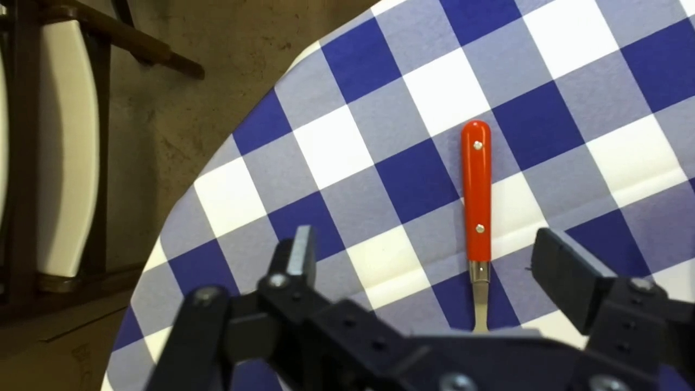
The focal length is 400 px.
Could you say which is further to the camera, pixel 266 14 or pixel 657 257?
pixel 266 14

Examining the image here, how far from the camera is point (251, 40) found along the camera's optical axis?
102.5 cm

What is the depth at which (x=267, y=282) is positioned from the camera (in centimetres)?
11.5

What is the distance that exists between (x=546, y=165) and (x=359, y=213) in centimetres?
12.0

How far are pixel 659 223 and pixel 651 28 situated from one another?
0.116 m

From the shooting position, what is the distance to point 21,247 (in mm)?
612

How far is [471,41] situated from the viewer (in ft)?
0.824

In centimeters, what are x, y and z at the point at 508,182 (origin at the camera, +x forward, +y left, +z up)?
(24.9, -10.1, 0.8)

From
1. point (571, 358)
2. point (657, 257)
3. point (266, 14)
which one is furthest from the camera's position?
point (266, 14)

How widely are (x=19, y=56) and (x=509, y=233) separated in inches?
27.86

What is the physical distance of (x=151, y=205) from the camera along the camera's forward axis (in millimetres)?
1095

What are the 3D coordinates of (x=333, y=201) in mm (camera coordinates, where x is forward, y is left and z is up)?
(267, 9, -4)

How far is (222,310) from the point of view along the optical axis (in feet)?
0.338

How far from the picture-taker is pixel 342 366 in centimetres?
8.8

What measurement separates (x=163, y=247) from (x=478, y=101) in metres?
0.239

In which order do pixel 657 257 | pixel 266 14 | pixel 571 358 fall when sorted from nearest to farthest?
pixel 571 358 < pixel 657 257 < pixel 266 14

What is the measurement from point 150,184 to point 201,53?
38.1 cm

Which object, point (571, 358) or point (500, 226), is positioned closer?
point (571, 358)

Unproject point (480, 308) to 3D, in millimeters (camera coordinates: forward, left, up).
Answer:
(248, -83, -71)

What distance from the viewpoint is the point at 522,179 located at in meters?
0.248

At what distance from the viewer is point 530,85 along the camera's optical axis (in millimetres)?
246

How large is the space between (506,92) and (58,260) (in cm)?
70.8

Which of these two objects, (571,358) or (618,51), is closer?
(571,358)
